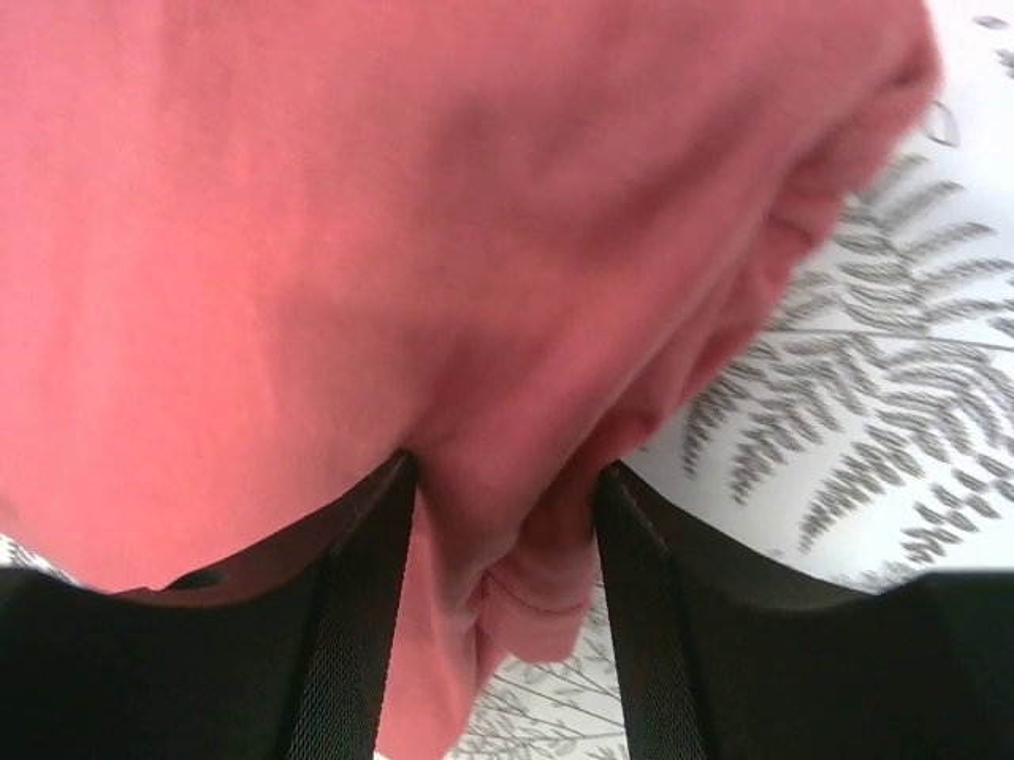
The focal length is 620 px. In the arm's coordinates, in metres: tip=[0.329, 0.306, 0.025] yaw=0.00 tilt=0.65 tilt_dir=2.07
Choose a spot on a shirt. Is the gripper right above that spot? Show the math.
Shirt: pixel (507, 523)
Where the gripper would land: (501, 467)
Gap right in the picture: about 0.008 m
Gap up in the picture: about -0.005 m
Picture right, in the arm's axes = (cos(yaw), sin(yaw)) = (cos(0.00), sin(0.00)) = (1.000, 0.000)
Picture up, in the arm's axes = (-sin(yaw), cos(yaw)) = (0.000, 1.000)
Move = gap right * picture right + gap up * picture up = 0.008 * (1.000, 0.000) + (-0.005) * (0.000, 1.000) = (0.008, -0.005) m
Target = tip + move = (0.329, 0.306) + (0.008, -0.005) = (0.337, 0.301) m
Length of the move = sqrt(0.008^2 + (-0.005)^2) = 0.009 m
Lined up (within 0.02 m)? 0.009 < 0.02, so yes
